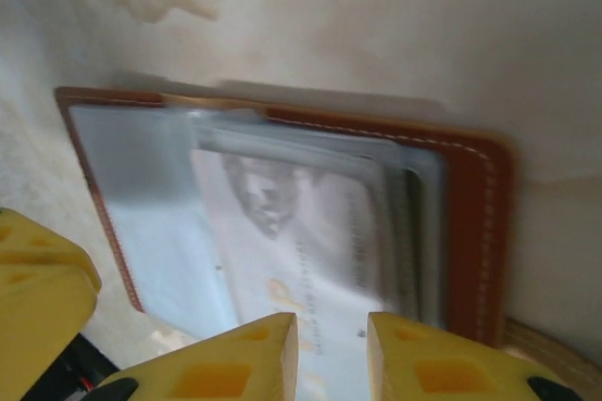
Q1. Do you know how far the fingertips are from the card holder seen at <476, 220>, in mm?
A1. My estimate: 40 mm.

